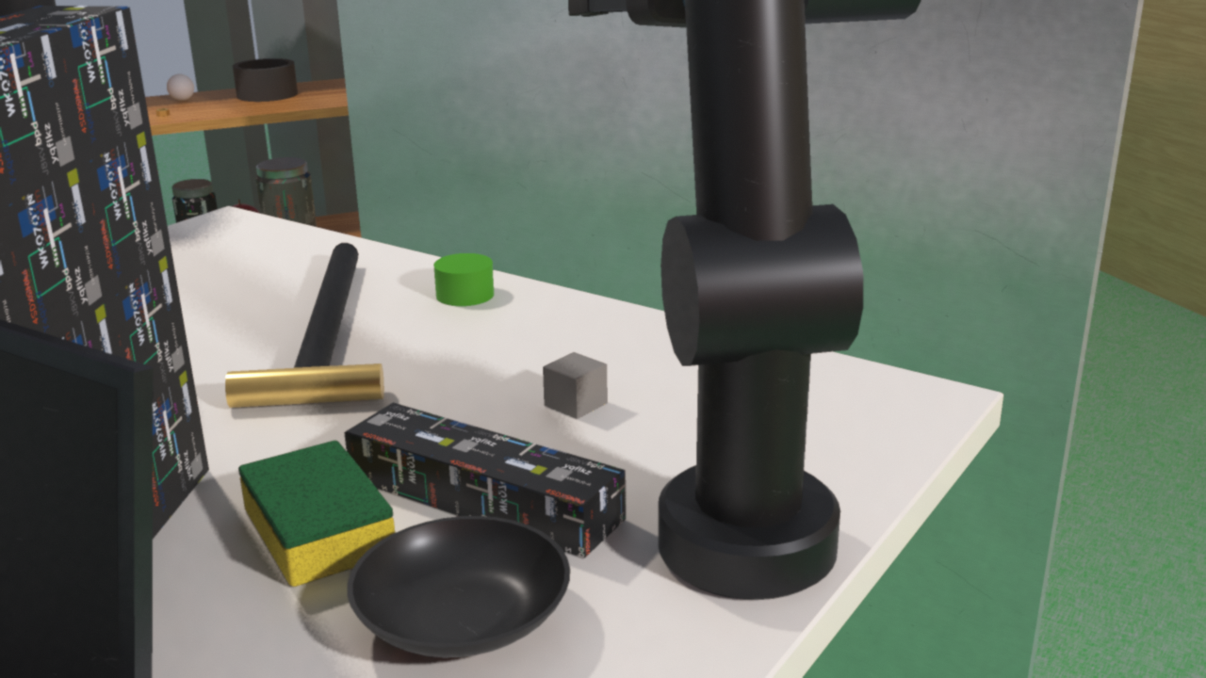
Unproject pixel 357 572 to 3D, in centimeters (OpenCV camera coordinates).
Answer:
(-13.1, 12.4, 63.7)

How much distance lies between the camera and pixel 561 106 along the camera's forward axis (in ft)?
4.159

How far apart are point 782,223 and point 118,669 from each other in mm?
358

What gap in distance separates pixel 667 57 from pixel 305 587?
0.693 metres

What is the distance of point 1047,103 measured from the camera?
0.984m

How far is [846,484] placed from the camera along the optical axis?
76.1 centimetres

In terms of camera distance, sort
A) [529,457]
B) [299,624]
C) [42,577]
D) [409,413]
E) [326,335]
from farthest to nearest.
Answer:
[326,335], [409,413], [529,457], [299,624], [42,577]

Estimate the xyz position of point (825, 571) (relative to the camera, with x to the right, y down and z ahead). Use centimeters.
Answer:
(12.4, 12.9, 66.2)

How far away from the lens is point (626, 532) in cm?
71.4

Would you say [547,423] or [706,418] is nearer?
[706,418]

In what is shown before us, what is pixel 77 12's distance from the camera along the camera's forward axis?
646 mm

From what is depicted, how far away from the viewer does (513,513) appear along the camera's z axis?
706 millimetres

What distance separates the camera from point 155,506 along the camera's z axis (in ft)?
2.349

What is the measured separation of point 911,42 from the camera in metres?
1.031

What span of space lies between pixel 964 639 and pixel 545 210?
634 millimetres

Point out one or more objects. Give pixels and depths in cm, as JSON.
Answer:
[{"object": "sponge", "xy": [315, 510], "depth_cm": 68.2}, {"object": "cube", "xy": [575, 384], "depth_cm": 83.5}]

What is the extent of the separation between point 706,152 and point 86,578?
0.343 metres

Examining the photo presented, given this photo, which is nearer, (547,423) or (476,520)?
(476,520)
